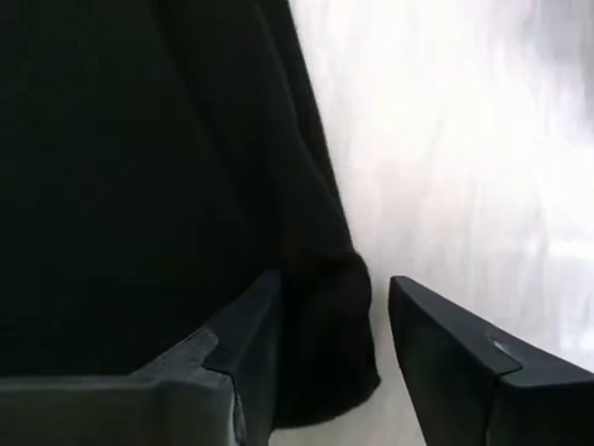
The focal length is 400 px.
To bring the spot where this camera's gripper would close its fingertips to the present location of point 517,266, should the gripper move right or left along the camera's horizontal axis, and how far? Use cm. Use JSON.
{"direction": "right", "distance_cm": 4.9}

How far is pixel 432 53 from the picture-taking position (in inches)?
4.36

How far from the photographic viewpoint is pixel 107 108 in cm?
11.3

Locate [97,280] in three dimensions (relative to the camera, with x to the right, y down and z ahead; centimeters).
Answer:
(-5.5, 1.6, 10.9)

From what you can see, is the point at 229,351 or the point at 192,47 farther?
the point at 192,47

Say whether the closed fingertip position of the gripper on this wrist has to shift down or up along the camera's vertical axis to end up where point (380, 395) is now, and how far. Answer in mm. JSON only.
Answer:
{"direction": "down", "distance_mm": 26}

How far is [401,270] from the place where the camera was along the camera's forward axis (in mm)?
108

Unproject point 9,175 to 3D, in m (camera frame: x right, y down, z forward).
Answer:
(-0.080, -0.013, 0.111)

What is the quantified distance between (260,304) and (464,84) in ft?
0.264

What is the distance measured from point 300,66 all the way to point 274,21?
15 millimetres

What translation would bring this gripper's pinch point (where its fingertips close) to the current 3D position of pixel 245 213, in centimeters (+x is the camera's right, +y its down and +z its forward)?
(-2.5, -2.3, 0.2)

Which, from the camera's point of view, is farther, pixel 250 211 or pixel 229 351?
pixel 250 211

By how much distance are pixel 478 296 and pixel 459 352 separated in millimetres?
44

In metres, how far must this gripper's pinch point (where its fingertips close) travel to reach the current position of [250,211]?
0.033

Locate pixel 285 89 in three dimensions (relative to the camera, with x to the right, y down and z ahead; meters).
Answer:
(-0.003, -0.037, 0.111)

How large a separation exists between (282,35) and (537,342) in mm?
109

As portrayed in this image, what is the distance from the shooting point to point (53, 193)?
0.111 meters

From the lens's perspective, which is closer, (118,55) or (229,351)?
(229,351)

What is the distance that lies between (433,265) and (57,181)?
0.106m

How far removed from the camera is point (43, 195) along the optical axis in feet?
0.364

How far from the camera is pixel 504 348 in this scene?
0.065 meters

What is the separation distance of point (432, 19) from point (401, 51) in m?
0.013

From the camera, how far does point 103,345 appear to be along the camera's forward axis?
0.108 meters

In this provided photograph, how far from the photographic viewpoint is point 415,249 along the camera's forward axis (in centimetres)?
10.8

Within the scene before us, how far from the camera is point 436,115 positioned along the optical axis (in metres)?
0.109
